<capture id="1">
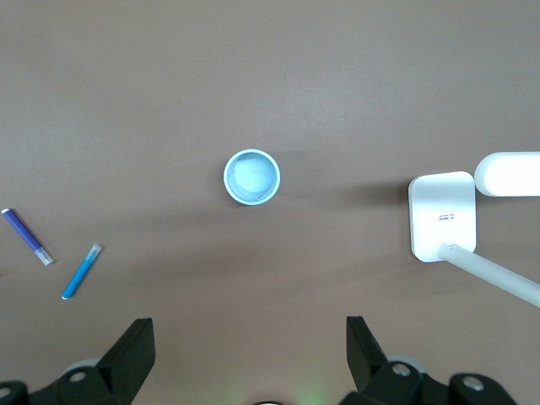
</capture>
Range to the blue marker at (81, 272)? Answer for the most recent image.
In camera coordinates, the blue marker at (81, 272) has a depth of 64.1 centimeters.
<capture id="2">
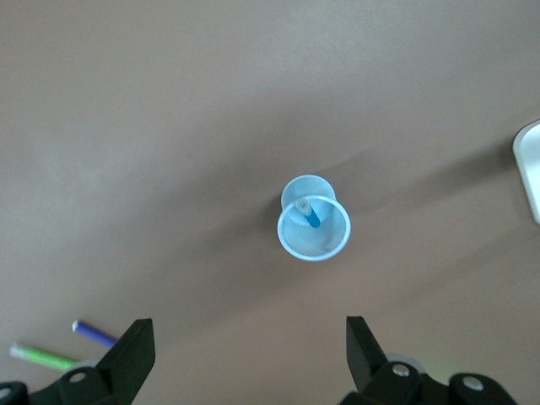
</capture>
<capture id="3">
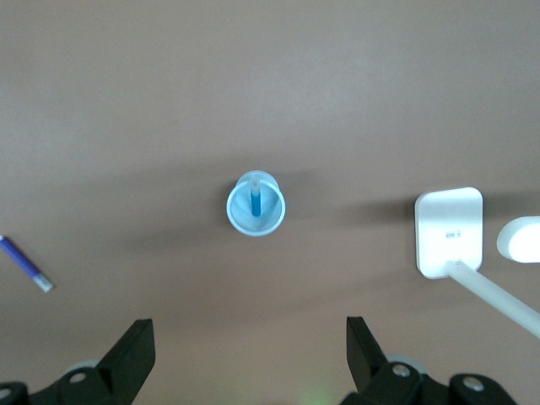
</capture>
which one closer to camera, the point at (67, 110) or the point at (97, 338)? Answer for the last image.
In the depth comparison of the point at (67, 110) and the point at (97, 338), the closer one is the point at (67, 110).
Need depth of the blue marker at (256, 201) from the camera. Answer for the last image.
Seen from the camera, the blue marker at (256, 201) lies at a depth of 54.3 centimeters.
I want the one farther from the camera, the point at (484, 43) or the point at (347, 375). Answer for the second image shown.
Of the pair the point at (484, 43) and the point at (347, 375), the one farther out is the point at (347, 375).
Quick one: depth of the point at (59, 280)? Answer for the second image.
The point at (59, 280) is at a depth of 57.5 centimeters.
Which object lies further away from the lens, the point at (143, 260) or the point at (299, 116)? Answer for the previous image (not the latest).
Looking at the point at (143, 260) and the point at (299, 116), the one further back is the point at (143, 260).
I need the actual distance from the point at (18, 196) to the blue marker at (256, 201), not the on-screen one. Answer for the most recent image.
A straight line from the point at (18, 196) to the blue marker at (256, 201) would be 44.1 centimeters long.
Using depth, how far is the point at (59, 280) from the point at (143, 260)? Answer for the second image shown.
Measured in 3D, the distance from the point at (59, 280) to the point at (143, 260) is 17.0 centimeters.
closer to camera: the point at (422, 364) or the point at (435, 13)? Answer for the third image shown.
Of the point at (422, 364) and the point at (435, 13), the lower depth value goes to the point at (435, 13).
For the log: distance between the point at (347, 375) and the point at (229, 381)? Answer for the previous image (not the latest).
The distance of the point at (347, 375) from the point at (229, 381) is about 22.9 centimeters.
